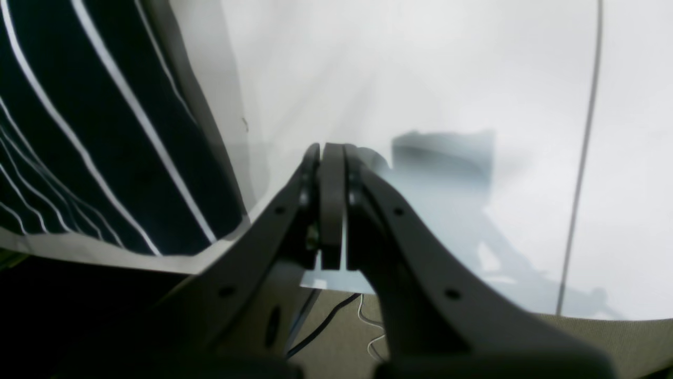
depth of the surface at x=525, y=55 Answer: 98 millimetres
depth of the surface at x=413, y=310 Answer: 64 millimetres
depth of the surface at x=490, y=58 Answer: 102 millimetres
